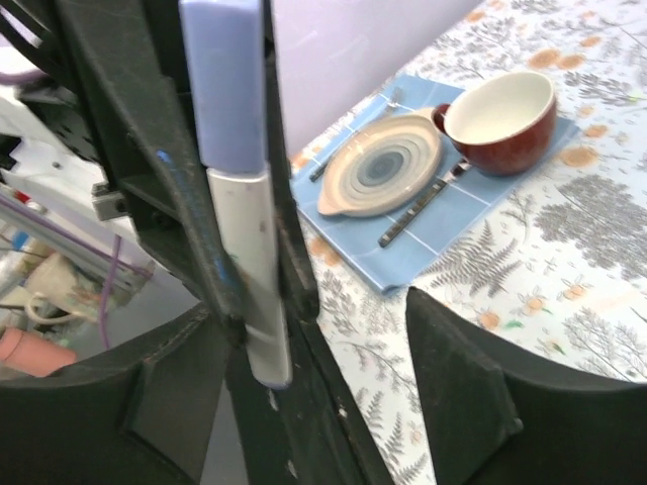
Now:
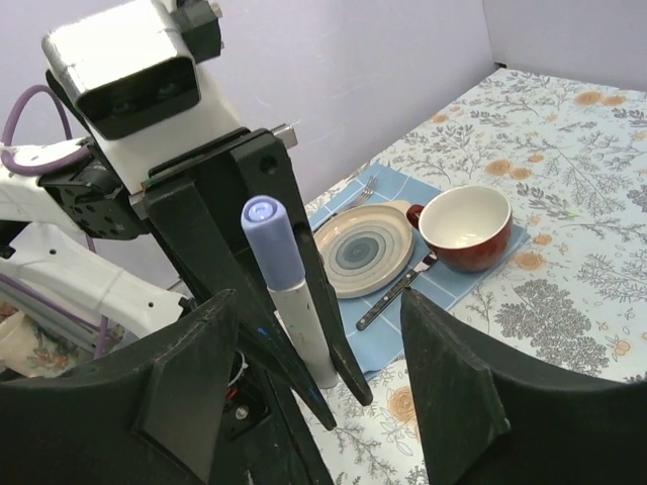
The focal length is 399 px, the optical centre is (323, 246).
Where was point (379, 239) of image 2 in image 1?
[404, 152]
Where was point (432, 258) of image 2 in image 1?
[463, 168]
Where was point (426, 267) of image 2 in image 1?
[456, 177]
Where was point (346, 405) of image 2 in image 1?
[367, 322]
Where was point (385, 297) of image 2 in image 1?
[410, 210]
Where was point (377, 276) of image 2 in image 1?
[401, 189]
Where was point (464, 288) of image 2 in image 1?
[498, 193]
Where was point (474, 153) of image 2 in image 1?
[514, 47]
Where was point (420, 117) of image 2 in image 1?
[452, 19]
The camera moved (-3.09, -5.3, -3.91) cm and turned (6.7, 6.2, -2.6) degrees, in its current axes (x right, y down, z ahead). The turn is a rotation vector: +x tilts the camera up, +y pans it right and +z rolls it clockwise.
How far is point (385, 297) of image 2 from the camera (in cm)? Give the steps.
In image 1: (410, 210)
Lens distortion: small
Corrected for the turn = (410, 210) rotated by (-6.7, -6.2, 2.6) degrees = (366, 260)
Parallax in y = 260 - 297 = -37 px
Pixels from centre = 260 - 246 = 14 px
Depth = (focal length * move down - pixels from centre * move ahead) / parallax = (399 * (-5.3) - 14 * (-3.91)) / (-37) = (-2114.7 - (-54.74)) / (-37) = -2059.96 / (-37) = 55.7 cm
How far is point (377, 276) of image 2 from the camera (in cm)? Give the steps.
In image 1: (401, 189)
Lens distortion: small
Corrected for the turn = (401, 189) rotated by (-6.7, -6.2, 2.6) degrees = (358, 239)
Parallax in y = 239 - 276 = -37 px
Pixels from centre = 239 - 246 = -7 px
Depth = (focal length * move down - pixels from centre * move ahead) / parallax = (399 * (-5.3) - (-7) * (-3.91)) / (-37) = (-2114.7 - 27.37) / (-37) = -2142.07 / (-37) = 57.9 cm
